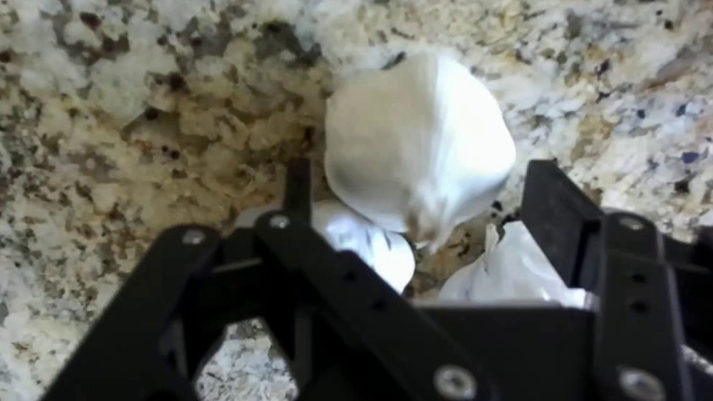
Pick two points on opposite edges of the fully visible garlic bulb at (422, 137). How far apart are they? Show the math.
True span ≈ 5.6 cm
Edge pixels: (345, 204), (484, 86)
Span in the image = √((484 − 345)² + (204 − 86)²) = 182 px
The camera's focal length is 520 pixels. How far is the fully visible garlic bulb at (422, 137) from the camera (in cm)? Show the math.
Depth = focal length × true span / span in the image = 520 × 5.6 / 182 = 16.0 cm
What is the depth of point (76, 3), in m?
0.171
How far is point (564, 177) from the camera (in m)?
0.149
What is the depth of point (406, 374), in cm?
7.1
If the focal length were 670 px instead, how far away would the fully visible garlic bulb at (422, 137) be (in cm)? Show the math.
Depth = focal length × true span / span in the image = 670 × 5.6 / 182 = 20.6 cm
